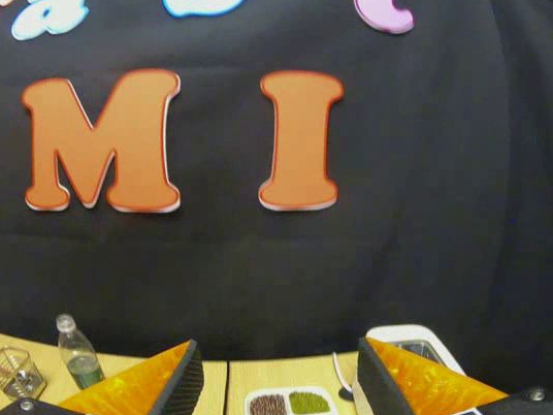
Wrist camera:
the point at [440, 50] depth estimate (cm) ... 52.8
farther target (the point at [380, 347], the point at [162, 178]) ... point at [162, 178]
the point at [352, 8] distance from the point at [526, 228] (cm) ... 68.8
